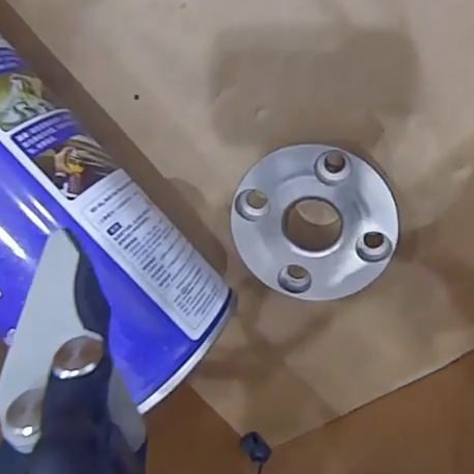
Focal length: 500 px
A gripper closing on the round metal flange located at x=315, y=225 needs an opening of about 6cm.
The round metal flange located at x=315, y=225 has a depth from the camera of 17cm.
